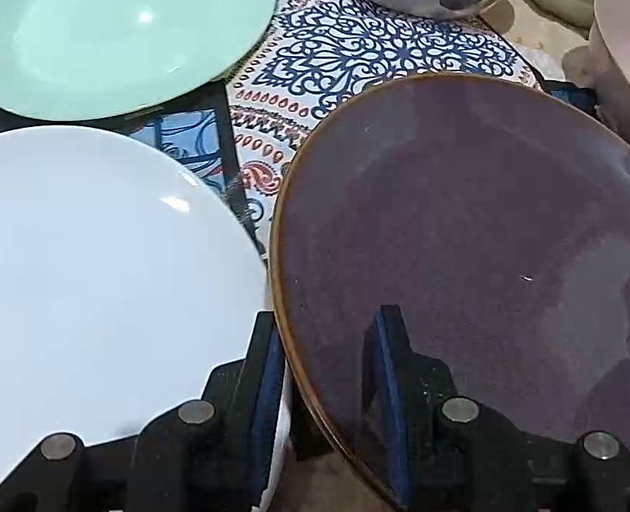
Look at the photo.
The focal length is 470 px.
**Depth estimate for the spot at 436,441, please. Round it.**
8 centimeters

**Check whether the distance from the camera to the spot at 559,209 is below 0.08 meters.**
no

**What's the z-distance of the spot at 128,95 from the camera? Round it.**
18 centimeters

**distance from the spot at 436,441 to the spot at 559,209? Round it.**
13 centimeters

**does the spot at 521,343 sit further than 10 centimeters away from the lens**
yes

